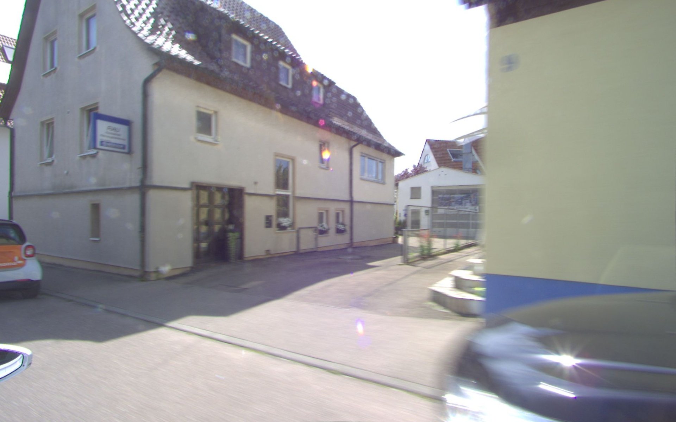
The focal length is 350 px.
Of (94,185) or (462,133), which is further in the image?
(94,185)

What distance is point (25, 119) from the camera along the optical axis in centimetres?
1227

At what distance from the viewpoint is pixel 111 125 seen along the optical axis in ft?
26.2

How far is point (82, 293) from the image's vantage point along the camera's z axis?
699 cm

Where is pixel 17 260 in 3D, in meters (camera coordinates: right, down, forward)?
(-6.09, 0.78, 6.56)

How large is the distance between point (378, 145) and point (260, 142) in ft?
25.7

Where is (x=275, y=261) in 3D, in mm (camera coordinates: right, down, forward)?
(-1913, 1285, 10589)

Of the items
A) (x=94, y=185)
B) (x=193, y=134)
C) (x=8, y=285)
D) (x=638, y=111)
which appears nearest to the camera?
(x=638, y=111)

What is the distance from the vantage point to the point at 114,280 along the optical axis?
26.6 ft

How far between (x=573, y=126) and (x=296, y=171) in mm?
9531

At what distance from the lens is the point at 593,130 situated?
376 cm

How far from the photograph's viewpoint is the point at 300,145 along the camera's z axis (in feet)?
41.5

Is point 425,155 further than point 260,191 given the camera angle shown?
Yes

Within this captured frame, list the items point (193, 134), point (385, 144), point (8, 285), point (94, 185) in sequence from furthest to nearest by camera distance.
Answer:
1. point (385, 144)
2. point (94, 185)
3. point (193, 134)
4. point (8, 285)

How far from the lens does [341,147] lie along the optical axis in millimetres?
15055

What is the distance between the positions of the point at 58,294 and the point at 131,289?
1.35 m

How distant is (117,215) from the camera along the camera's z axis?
8761 millimetres

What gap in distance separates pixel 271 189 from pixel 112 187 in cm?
439

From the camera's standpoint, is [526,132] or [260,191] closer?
[526,132]

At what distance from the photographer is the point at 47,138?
11.3 metres

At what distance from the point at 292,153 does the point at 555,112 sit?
9.27 meters

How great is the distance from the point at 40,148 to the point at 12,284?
7.32 metres

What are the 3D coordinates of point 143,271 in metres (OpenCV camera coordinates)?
(-4.51, 1.20, 8.00)
